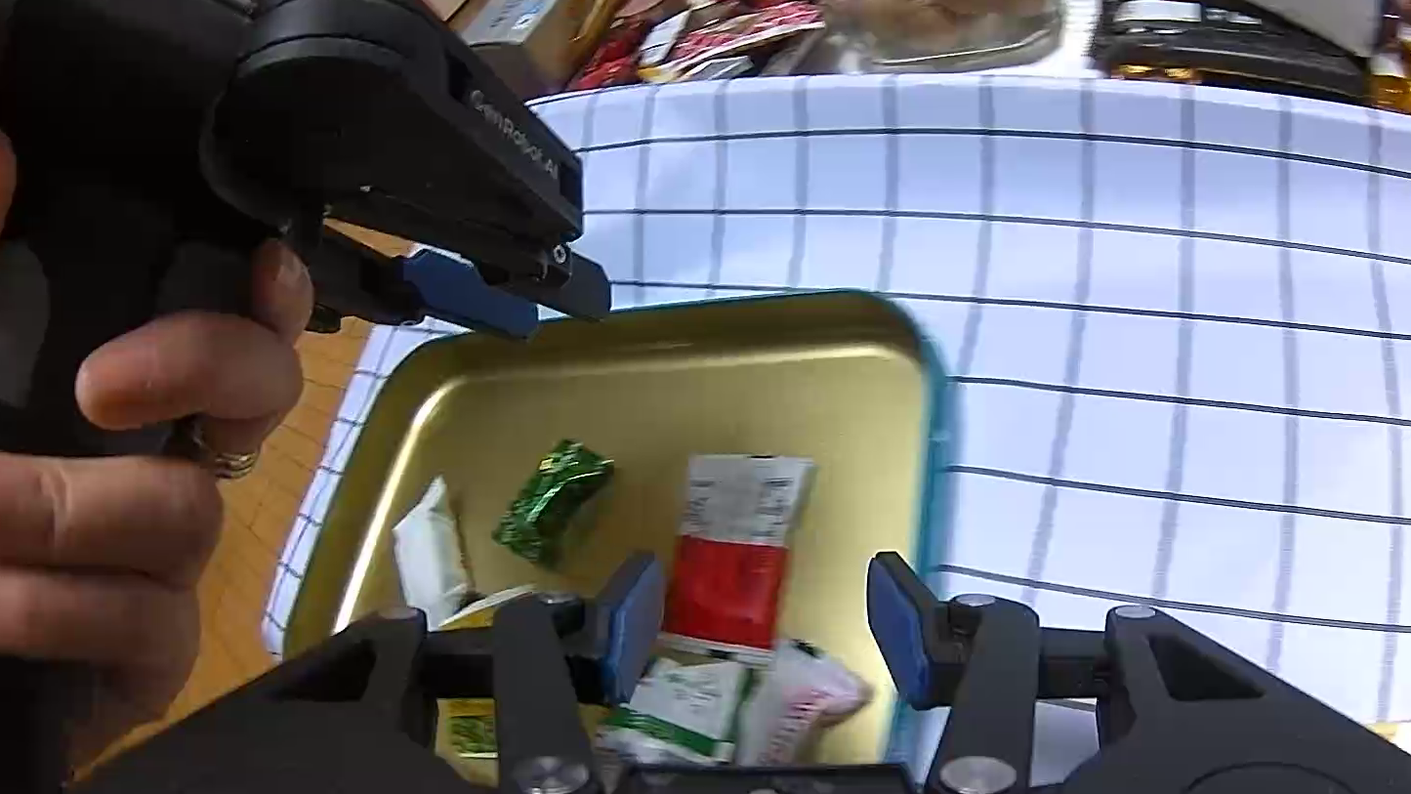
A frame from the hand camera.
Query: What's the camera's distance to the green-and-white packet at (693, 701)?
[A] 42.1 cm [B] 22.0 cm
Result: [B]
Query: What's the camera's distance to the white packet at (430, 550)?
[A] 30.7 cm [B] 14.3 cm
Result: [A]
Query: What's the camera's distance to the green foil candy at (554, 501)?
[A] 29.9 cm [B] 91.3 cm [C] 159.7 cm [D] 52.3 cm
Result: [A]
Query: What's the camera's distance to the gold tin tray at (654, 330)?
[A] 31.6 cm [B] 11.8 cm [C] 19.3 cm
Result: [A]
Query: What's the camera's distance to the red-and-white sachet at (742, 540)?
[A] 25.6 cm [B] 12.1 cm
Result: [A]
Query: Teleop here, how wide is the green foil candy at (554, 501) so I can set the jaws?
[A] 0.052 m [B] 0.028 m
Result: [B]
